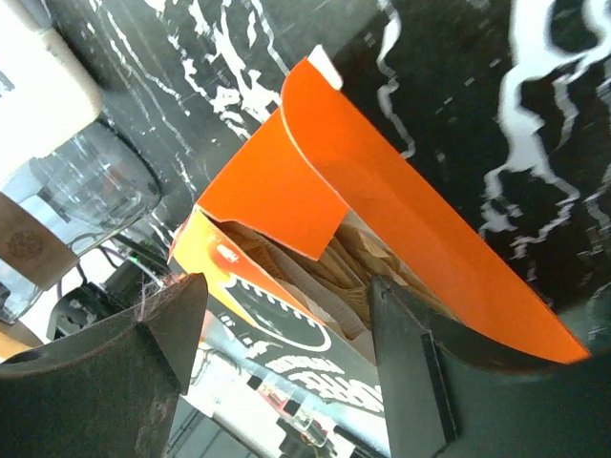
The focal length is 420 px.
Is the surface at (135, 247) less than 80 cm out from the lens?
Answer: yes
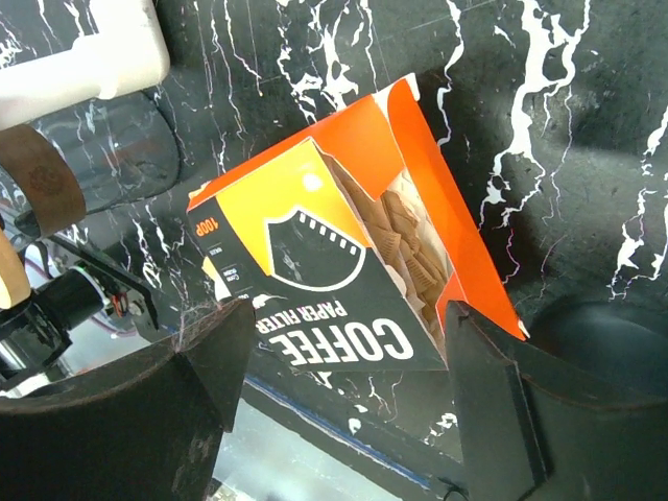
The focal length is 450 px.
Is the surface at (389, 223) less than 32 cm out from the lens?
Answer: yes
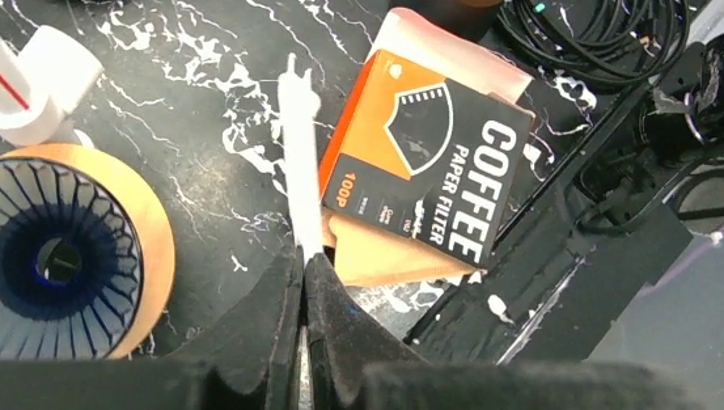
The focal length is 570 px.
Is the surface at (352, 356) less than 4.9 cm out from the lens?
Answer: no
